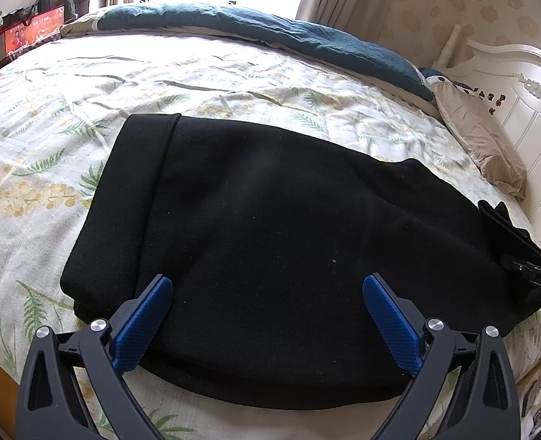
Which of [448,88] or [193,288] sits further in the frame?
[448,88]

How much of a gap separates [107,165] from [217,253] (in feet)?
0.303

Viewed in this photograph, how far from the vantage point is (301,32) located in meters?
0.558

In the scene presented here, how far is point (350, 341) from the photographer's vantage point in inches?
3.99

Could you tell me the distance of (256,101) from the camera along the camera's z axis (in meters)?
0.269

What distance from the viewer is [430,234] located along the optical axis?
0.522 feet

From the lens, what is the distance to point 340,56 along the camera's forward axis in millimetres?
559

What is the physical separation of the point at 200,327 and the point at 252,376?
0.033 m

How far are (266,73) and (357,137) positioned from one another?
0.699ft

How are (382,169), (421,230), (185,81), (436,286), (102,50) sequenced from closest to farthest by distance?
(436,286) < (421,230) < (382,169) < (185,81) < (102,50)

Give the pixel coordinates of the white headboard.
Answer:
(526, 90)

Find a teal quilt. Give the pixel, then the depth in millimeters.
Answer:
(268, 29), 522 millimeters

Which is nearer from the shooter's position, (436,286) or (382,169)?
(436,286)

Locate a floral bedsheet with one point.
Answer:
(41, 154)

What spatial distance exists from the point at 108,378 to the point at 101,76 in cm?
38.4

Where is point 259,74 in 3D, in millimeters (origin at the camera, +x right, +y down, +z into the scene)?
(-19, -257, 357)

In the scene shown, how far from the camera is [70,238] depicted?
0.105 m

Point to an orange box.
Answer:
(23, 38)

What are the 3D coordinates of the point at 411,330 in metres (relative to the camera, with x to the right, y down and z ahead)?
(0.051, 0.041, 0.066)

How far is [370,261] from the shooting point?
5.30 inches

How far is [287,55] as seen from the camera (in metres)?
0.543
